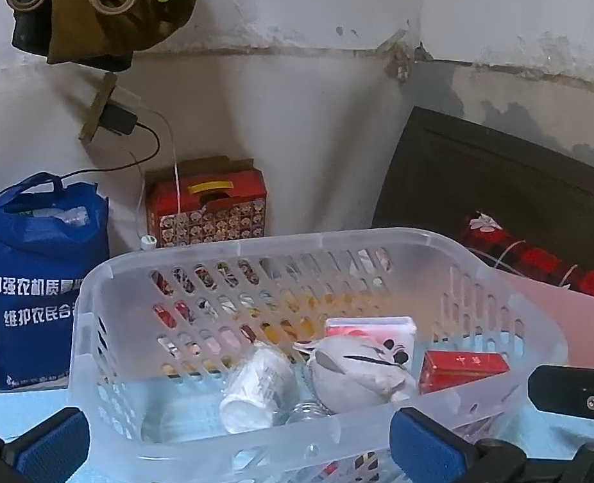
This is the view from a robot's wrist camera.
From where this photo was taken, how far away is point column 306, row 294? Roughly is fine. 15 inches.
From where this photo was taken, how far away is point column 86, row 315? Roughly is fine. 10 inches.
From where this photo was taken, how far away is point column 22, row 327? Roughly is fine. 29 inches.
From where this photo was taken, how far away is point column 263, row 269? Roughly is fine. 14 inches.
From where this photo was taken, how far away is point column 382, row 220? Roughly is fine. 53 inches.
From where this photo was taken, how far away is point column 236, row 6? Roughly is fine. 37 inches.
